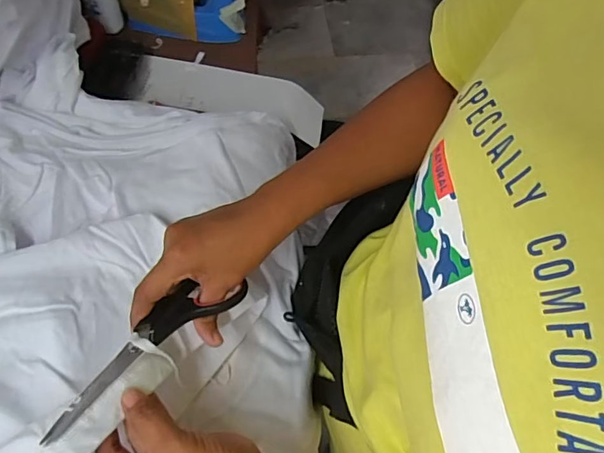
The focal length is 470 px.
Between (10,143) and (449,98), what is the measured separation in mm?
431

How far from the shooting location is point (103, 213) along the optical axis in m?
0.46

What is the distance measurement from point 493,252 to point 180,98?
19.56 inches

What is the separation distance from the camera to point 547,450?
0.17m

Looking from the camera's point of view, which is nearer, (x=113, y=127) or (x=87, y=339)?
(x=87, y=339)

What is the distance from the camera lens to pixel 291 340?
44.6 cm

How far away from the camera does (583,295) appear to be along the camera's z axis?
178 millimetres

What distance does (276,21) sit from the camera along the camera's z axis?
70.95 inches

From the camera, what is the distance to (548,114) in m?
0.20

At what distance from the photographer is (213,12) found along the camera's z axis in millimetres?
614

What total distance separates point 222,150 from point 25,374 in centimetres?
27.5

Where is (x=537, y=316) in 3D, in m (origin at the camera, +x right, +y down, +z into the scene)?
(0.091, 0.035, 0.188)

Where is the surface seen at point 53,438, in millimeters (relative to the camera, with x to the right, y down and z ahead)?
(-158, 134, 288)

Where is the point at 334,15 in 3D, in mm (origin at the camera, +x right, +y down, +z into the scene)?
(125, -827, 1829)

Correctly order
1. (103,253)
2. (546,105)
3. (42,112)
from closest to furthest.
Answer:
(546,105), (103,253), (42,112)

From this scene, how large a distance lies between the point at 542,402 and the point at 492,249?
2.55 inches

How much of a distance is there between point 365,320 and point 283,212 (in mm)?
101

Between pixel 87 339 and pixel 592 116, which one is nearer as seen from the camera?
pixel 592 116

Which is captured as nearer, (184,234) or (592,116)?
(592,116)

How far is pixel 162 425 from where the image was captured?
0.962ft

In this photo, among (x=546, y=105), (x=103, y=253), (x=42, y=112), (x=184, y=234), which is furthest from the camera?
(x=42, y=112)

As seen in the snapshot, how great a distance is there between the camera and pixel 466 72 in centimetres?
34.2
